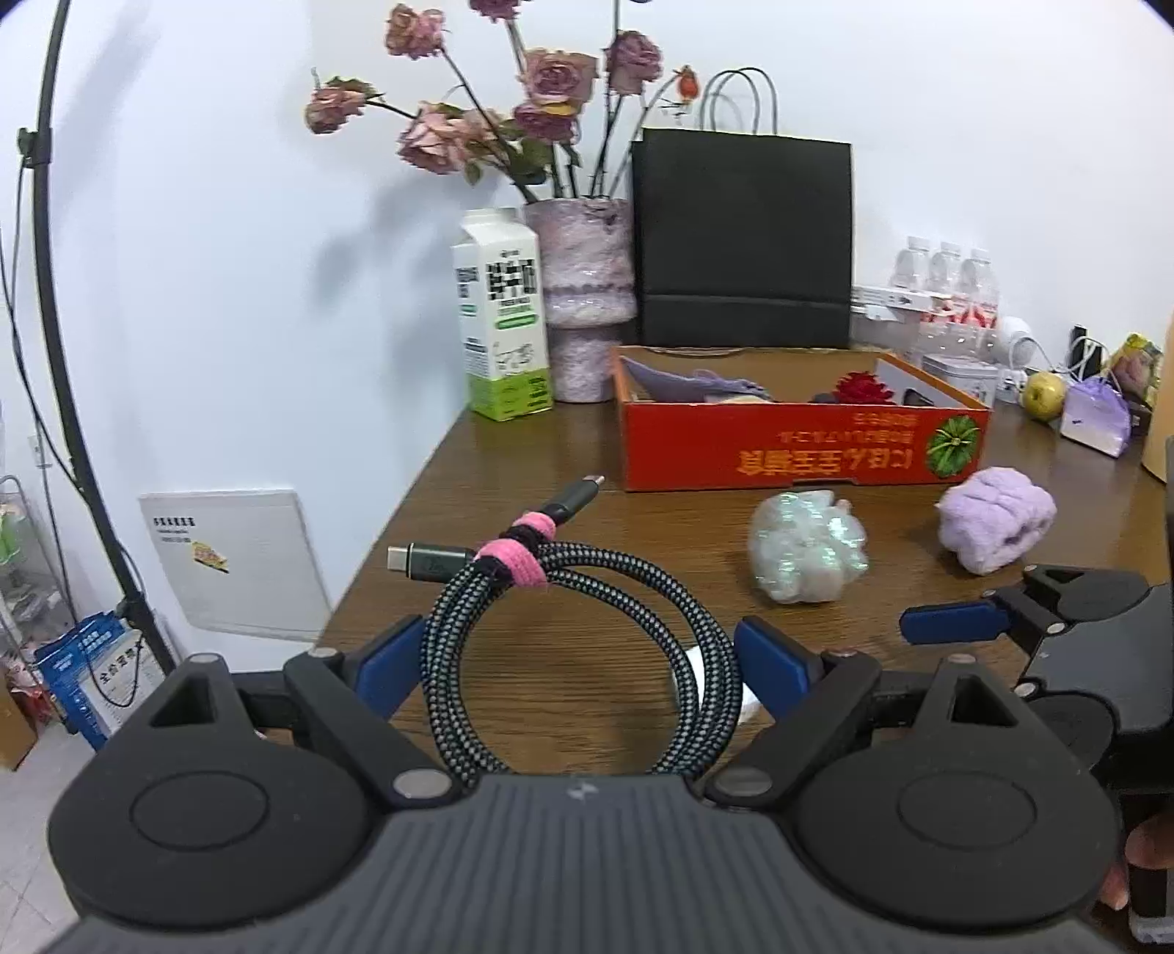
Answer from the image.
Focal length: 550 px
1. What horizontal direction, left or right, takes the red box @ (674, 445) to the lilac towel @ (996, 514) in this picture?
right
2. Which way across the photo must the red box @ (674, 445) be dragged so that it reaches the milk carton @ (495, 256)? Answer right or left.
left
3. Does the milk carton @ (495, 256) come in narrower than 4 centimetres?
no
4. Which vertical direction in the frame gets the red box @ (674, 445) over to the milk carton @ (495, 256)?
up
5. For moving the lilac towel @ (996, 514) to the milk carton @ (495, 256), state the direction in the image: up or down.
up
